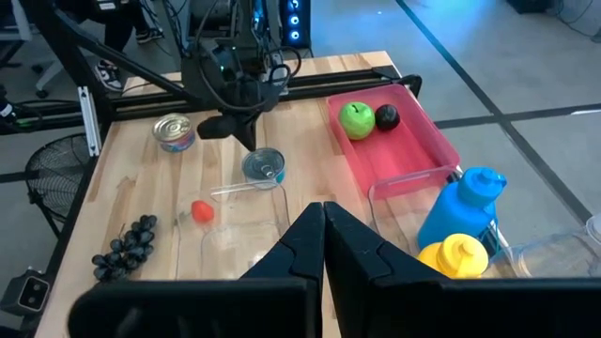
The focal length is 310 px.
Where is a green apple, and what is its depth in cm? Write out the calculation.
Pixel: (358, 117)
Edges: (349, 102), (365, 135)
Size in pixels = sqrt((365 - 349)^2 + (135 - 102)^2) = 37 px
Real size ≈ 7.8 cm
Depth = focal length * real size / size in pixels = 310 * 7.8 / 37 = 65.4 cm
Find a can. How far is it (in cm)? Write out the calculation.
Pixel: (172, 130)
Edges: (157, 141), (191, 124)
Size in pixels = sqrt((191 - 157)^2 + (141 - 124)^2) = 38 px
Real size ≈ 7.8 cm
Depth = focal length * real size / size in pixels = 310 * 7.8 / 38 = 63.6 cm
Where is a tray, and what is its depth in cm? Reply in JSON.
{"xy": [406, 150], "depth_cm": 66.6}
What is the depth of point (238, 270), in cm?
50.5
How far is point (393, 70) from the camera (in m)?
0.832
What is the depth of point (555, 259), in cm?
26.7
